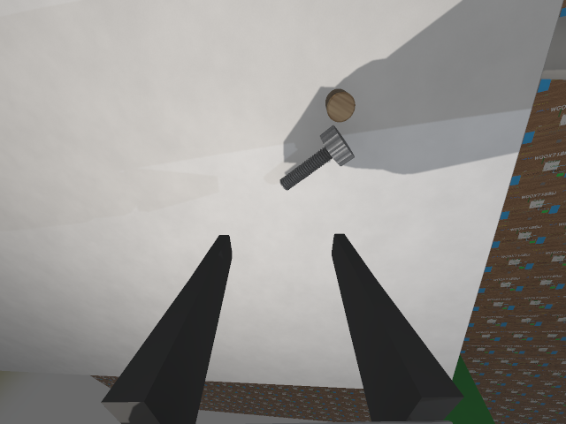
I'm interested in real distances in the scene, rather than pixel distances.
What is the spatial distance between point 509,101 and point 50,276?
788 millimetres

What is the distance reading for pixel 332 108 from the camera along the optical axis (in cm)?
17.7

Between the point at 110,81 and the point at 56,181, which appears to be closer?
the point at 110,81

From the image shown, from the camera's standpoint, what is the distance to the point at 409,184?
24.8 cm

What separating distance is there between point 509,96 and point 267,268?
34.3 cm

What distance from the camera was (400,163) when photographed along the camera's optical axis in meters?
0.24

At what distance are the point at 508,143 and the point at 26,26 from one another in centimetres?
48.8

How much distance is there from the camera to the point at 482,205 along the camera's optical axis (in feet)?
0.82

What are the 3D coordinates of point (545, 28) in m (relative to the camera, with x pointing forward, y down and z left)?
(0.167, -0.142, -0.203)

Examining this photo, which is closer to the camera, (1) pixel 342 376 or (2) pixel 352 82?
(2) pixel 352 82

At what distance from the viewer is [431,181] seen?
0.24m

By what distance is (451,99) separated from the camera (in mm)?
199

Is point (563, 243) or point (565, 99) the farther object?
point (563, 243)

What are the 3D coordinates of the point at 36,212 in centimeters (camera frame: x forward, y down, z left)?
(35.6, 0.1, 40.8)

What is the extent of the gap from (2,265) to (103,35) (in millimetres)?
574

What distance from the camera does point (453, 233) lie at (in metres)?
0.28

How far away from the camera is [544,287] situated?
1.38 m
